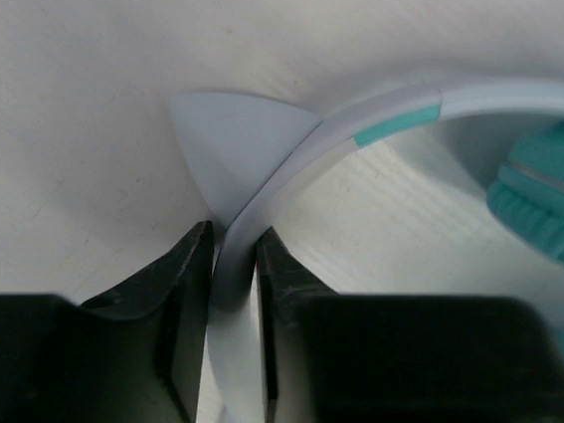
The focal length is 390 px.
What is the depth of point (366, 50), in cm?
13.2
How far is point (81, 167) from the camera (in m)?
0.141
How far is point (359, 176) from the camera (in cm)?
14.6
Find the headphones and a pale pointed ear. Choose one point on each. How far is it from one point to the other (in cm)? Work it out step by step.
Headphones: at (254, 151), depth ≈ 12.5 cm
Pale pointed ear: at (237, 138), depth ≈ 12.6 cm
Difference across the image ≈ 0.7 cm
Depth difference = 12.6 - 12.5 = 0.1 cm
Straight-line distance = sqrt(difference across the image^2 + depth difference^2) = sqrt(0.7^2 + 0.1^2) = 0.7 cm
